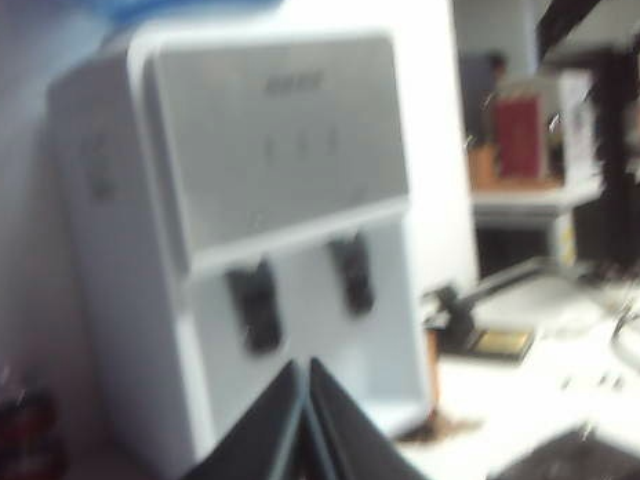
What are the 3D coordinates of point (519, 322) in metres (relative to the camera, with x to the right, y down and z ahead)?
(0.265, 0.109, 0.846)

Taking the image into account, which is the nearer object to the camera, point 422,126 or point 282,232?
point 282,232

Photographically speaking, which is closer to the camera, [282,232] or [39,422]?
[282,232]

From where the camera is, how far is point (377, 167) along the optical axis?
55.9 centimetres

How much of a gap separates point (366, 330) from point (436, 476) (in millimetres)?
151

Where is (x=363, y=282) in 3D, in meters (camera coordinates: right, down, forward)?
(0.040, 0.039, 0.583)

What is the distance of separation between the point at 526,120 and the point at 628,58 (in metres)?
0.713

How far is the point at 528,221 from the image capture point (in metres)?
1.417

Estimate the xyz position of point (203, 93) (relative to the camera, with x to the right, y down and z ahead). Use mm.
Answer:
(-86, -109, 458)

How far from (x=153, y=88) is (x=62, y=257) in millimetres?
285

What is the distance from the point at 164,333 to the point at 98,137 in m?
0.171

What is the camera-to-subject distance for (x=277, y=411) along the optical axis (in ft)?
0.264

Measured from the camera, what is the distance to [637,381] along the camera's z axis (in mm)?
649

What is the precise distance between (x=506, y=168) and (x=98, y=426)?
4.064 ft

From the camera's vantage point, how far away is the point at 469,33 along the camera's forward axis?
3.174 m

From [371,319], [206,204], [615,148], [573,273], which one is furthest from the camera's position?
[573,273]

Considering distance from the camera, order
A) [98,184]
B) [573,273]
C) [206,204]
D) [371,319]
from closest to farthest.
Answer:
1. [206,204]
2. [98,184]
3. [371,319]
4. [573,273]

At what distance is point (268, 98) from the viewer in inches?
19.23

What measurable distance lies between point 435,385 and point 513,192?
979mm

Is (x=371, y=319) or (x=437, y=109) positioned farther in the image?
(x=437, y=109)

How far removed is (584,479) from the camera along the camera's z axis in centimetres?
47.3

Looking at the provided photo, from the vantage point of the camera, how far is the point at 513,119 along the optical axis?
1.563 m

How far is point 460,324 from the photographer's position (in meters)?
0.764
